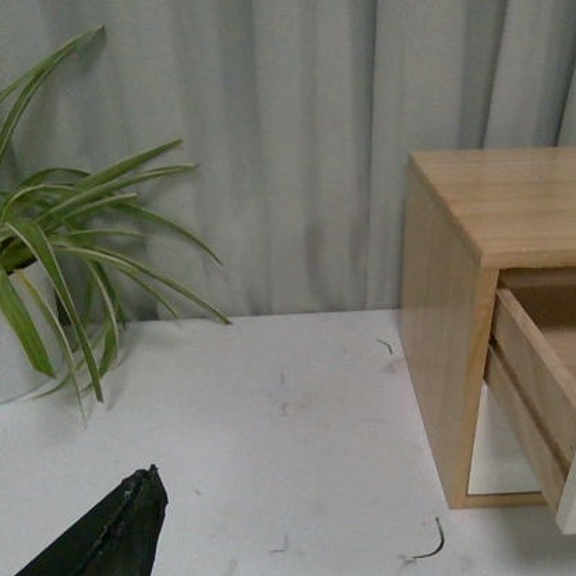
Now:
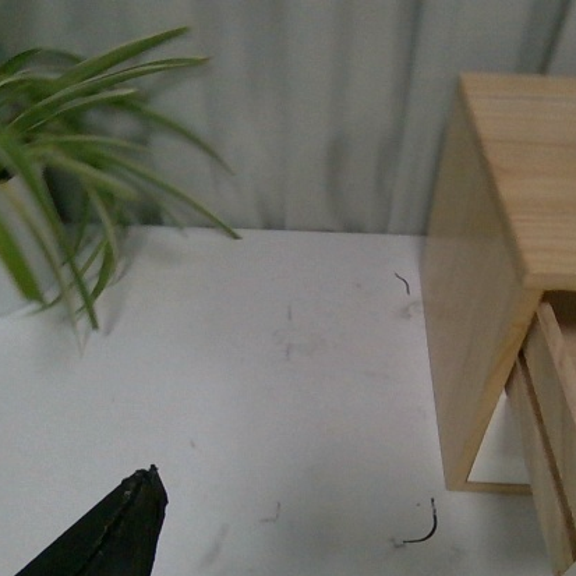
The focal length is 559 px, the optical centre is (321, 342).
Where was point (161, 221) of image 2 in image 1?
[156, 315]
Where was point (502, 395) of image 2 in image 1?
[483, 387]
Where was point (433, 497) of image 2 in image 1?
[437, 516]
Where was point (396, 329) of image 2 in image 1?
[384, 382]
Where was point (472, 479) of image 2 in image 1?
[471, 491]
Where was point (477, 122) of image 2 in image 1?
[428, 177]
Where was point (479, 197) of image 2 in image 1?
[437, 230]
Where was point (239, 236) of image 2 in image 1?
[230, 322]
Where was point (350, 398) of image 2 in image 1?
[347, 441]
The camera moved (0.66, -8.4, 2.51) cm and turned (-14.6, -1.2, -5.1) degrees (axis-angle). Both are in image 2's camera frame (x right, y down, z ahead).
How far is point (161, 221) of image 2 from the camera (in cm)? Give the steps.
Same point in image 1: (156, 315)
Lens distortion: small
Corrected for the turn = (156, 315) rotated by (14.6, 1.2, 5.1) degrees = (171, 153)
Shift in y = 153 − 221 = -68 px
Pixels from centre = 153 − 342 = -189 px
Depth = (focal length × move down − pixels from centre × move ahead) / shift = (559 × (-8.4) − (-189) × 2.51) / (-68) = (-4695.6 − (-474.39)) / (-68) = -4221.21 / (-68) = 62.1 cm
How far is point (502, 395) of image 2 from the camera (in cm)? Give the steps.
Same point in image 1: (483, 387)
Lens distortion: small
Corrected for the turn = (483, 387) rotated by (14.6, 1.2, 5.1) degrees = (499, 259)
Shift in y = 259 − 395 = -136 px
Pixels from centre = 259 − 342 = -83 px
Depth = (focal length × move down − pixels from centre × move ahead) / shift = (559 × (-8.4) − (-83) × 2.51) / (-136) = (-4695.6 − (-208.33)) / (-136) = -4487.27 / (-136) = 33.0 cm
